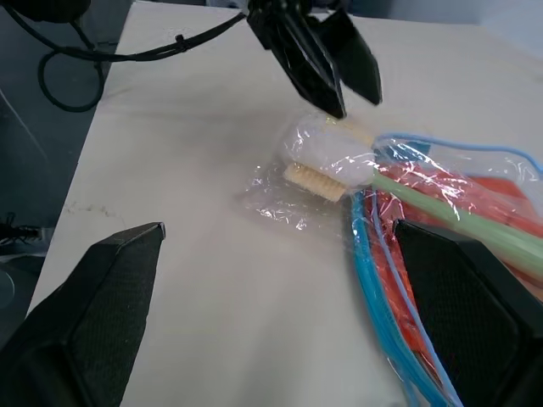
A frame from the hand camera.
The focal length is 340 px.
Q1. camera to the surface at (x=347, y=268) distance pls
Answer in millimeters.
A1. roughly 246 mm

Q2. From the camera, how far is the surface at (x=69, y=218) in millimeters?
A2. roughly 256 mm

Q3. Depth reading at the surface at (x=332, y=169) in millimeters?
A3. roughly 236 mm

Q4. Which one is more distant from the lens: the surface at (x=433, y=265) or the surface at (x=308, y=61)?
A4. the surface at (x=308, y=61)

Q5. In this picture, how far from the camera is the surface at (x=431, y=292) in millimeters?
A5. roughly 82 mm

Q6. What is the distance between the camera and the surface at (x=482, y=253) in millimeters?
A6. roughly 70 mm

